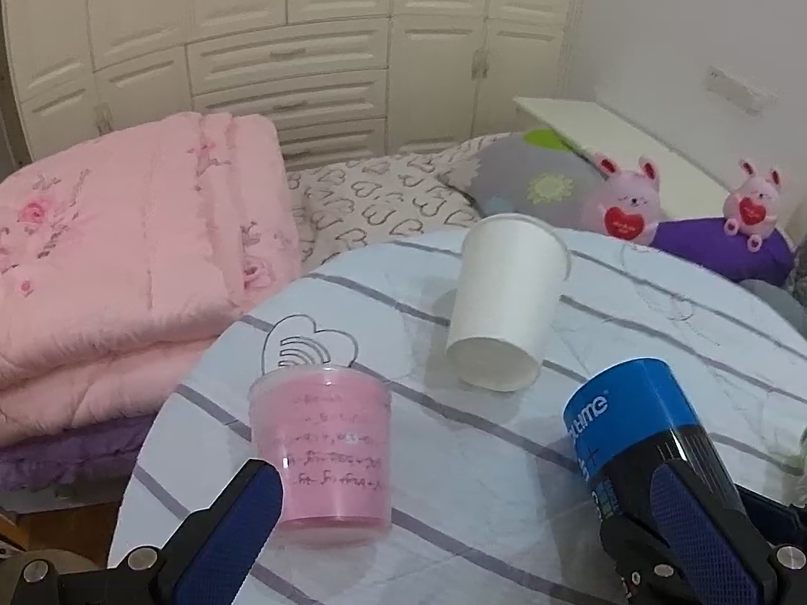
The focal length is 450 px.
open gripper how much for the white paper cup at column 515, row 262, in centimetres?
Just about 5.7 centimetres.
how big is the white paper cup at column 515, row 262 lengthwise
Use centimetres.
Looks like 10.4 centimetres.
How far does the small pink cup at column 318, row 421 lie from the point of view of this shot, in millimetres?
It's roughly 168 millimetres from the lens.
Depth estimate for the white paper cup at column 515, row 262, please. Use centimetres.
Roughly 24.7 centimetres.
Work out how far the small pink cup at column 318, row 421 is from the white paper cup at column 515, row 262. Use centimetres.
That's roughly 13.9 centimetres.
